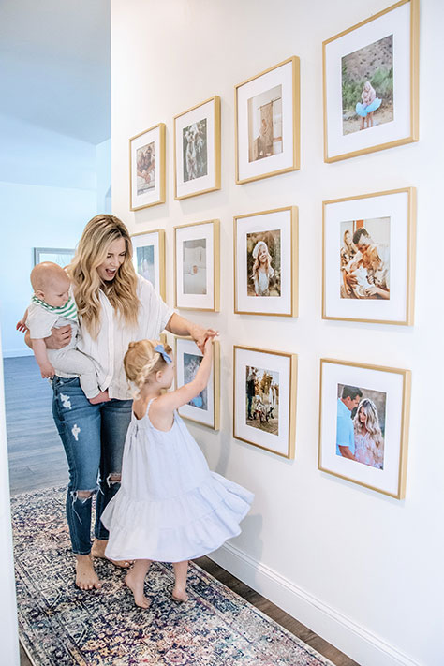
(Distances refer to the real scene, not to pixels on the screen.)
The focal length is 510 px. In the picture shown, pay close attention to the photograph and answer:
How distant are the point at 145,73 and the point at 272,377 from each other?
1.77m

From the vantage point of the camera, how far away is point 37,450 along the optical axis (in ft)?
13.2

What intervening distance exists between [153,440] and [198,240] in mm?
932

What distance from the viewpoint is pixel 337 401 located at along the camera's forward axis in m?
1.72

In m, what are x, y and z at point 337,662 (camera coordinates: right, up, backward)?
(0.38, -1.10, -1.71)

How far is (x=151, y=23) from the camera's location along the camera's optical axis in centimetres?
260

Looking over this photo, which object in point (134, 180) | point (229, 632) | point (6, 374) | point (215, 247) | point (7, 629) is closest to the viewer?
point (7, 629)

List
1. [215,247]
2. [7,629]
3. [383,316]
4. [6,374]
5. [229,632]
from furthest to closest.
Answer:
[6,374] > [215,247] > [229,632] > [383,316] > [7,629]

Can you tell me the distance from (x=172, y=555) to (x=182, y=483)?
0.26 m

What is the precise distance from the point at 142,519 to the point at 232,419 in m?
0.57

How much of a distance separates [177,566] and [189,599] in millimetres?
157

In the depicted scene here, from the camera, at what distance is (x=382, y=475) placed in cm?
159

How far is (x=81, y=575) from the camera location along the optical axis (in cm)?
219

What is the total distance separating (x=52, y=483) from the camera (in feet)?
11.0

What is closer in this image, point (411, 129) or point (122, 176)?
point (411, 129)

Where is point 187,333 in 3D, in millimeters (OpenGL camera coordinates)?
(-151, 0, -2275)

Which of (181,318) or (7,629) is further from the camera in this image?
(181,318)

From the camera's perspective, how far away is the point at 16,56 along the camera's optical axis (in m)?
3.85

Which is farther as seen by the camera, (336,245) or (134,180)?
(134,180)

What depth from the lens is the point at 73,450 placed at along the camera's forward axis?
2.14 m

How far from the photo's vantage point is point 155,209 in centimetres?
269

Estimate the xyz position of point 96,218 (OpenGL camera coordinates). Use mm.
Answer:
(-521, 473, -2125)

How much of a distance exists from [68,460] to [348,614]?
1264 mm
